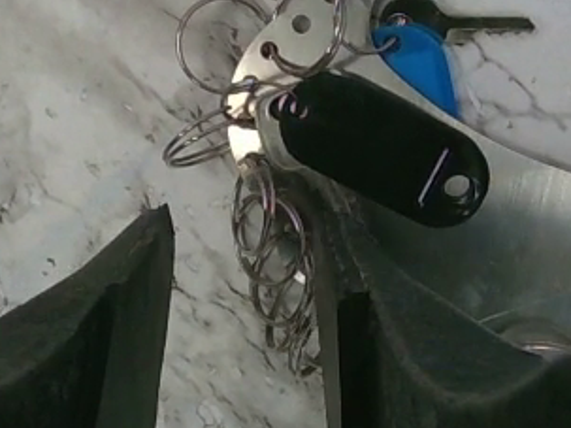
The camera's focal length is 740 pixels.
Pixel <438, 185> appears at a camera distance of 163 millimeters.
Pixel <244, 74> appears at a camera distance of 173 millimeters.
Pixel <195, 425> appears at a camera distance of 211 millimeters.
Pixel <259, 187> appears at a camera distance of 181 millimeters.
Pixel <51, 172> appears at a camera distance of 201 millimeters.
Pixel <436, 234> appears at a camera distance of 175 millimeters.
